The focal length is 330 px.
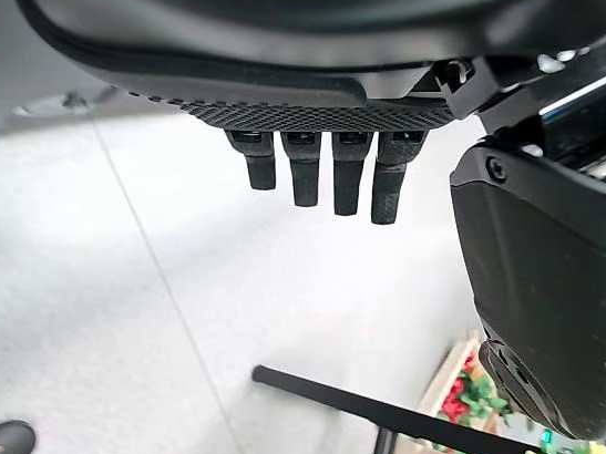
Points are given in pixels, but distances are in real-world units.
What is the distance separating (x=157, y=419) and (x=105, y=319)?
178 millimetres

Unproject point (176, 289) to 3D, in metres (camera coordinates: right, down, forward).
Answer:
(-0.210, 0.105, 0.575)

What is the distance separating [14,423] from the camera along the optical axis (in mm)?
421

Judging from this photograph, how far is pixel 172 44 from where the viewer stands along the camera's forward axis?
0.055m

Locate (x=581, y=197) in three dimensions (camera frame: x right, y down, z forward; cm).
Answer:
(4.3, -0.5, 5.0)

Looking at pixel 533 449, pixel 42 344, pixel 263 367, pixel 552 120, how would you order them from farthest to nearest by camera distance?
pixel 263 367 → pixel 42 344 → pixel 533 449 → pixel 552 120

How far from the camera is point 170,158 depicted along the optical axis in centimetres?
59.3

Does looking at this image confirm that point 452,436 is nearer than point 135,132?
Yes

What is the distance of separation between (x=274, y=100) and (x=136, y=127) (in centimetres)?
57.3

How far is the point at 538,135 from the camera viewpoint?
0.186 ft

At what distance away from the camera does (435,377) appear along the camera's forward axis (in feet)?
3.960

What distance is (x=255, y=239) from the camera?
2.304ft

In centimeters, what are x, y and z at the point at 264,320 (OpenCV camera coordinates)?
(-7.8, 19.2, 69.2)

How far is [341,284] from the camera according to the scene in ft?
2.904

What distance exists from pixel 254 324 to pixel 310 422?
0.918ft

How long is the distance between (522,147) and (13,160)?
568mm

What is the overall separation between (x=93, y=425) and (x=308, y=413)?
0.430 metres

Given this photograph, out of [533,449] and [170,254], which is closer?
[533,449]

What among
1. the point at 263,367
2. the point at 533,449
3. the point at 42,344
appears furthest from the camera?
the point at 263,367

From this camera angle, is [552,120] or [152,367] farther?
[152,367]

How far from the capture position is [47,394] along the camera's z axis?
44.8 centimetres

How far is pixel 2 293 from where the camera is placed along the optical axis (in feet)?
1.412

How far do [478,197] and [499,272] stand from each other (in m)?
0.018
